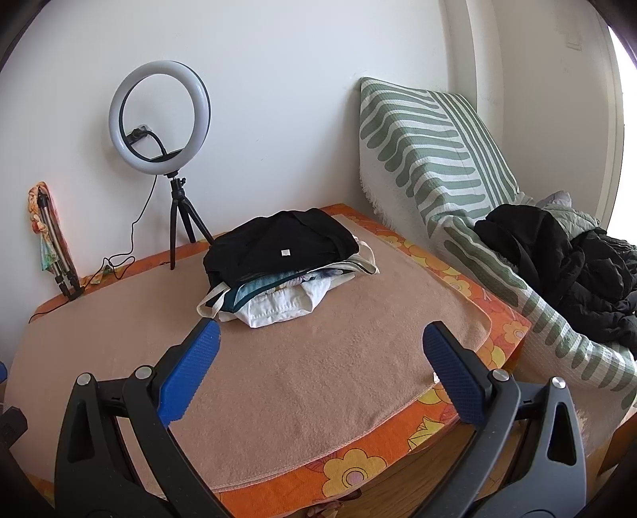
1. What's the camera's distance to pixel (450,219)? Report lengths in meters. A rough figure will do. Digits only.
0.54
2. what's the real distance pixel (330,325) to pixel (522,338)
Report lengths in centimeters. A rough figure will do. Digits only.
35
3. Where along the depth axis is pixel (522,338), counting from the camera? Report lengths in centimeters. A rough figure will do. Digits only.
30
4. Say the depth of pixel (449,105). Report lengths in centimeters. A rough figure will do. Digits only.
71
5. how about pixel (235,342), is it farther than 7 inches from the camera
Yes
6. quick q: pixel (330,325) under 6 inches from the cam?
No
